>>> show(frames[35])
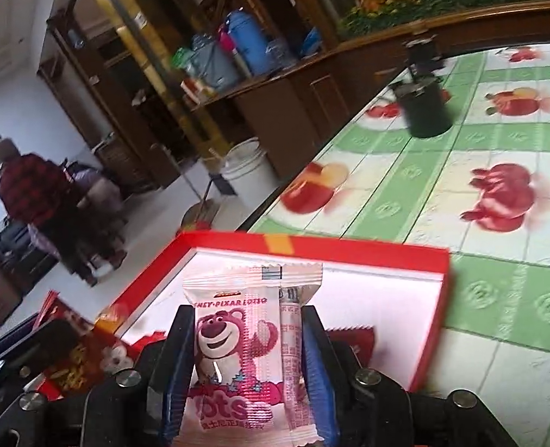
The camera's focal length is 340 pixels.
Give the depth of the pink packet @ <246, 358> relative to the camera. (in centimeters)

9.5 cm

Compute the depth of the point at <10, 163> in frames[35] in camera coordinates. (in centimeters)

192.5 cm

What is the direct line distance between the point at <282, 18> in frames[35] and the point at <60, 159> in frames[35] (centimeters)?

446.6 cm

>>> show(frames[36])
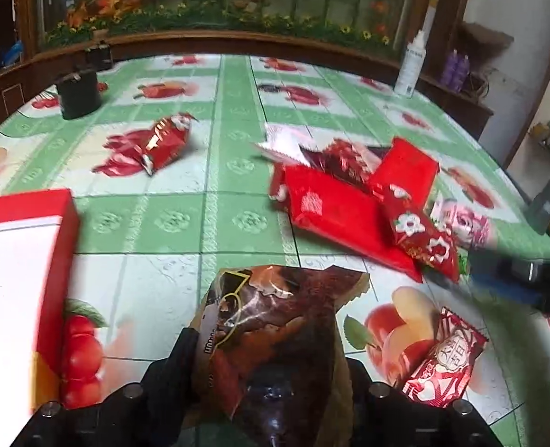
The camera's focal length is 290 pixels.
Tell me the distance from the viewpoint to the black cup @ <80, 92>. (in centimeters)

27.5 cm

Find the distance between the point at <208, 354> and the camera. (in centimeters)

8.8 cm

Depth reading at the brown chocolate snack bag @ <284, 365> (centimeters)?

7.7 cm

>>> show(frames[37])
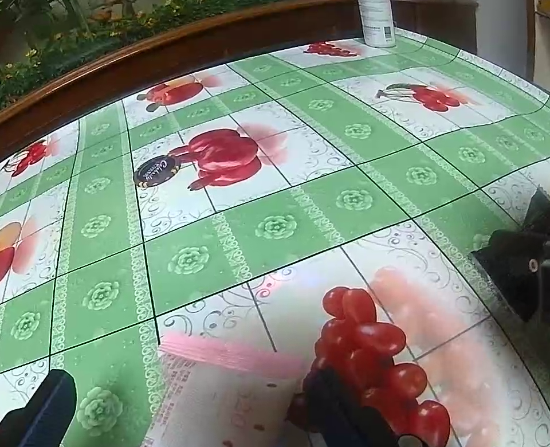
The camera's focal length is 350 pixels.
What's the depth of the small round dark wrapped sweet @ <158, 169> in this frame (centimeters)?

25.1 cm

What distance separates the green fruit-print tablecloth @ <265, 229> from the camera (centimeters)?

18.7 cm

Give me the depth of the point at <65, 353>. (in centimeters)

14.1 cm

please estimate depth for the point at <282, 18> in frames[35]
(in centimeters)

138.6 cm

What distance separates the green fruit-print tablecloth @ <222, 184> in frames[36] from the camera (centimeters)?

22.3 cm

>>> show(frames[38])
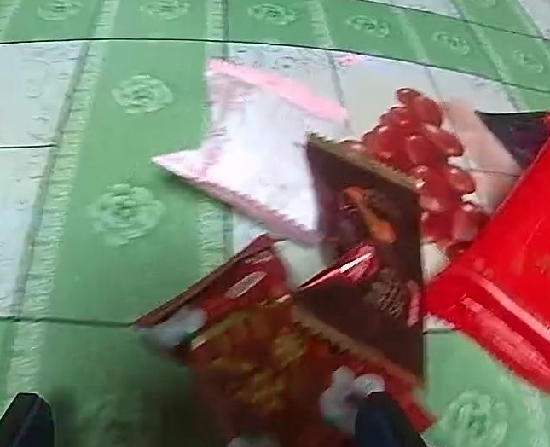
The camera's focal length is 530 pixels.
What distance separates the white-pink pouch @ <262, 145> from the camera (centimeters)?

15.7 cm

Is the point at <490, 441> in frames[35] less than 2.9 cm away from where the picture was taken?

no

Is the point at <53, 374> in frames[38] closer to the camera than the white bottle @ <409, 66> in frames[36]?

yes

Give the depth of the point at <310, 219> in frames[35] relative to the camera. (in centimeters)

32.7 cm

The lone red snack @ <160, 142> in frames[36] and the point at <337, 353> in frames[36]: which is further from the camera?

the lone red snack @ <160, 142> in frames[36]

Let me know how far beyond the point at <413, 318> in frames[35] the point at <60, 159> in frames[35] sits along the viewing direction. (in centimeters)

416.6 cm

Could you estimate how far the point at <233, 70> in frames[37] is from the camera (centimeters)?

41.0 cm

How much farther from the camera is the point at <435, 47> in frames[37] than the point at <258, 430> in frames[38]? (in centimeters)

28.6 cm

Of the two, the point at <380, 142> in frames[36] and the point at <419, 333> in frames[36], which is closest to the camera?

the point at <419, 333> in frames[36]

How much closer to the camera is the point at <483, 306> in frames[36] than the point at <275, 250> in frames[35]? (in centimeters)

9.2 cm

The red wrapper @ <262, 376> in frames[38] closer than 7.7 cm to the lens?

no

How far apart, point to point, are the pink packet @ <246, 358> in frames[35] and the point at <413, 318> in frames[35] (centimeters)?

12.3 cm

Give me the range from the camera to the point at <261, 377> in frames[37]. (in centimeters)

11.2 cm

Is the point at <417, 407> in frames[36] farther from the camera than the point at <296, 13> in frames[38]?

no

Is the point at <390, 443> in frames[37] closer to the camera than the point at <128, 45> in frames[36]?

yes

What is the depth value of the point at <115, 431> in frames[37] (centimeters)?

11.1 cm

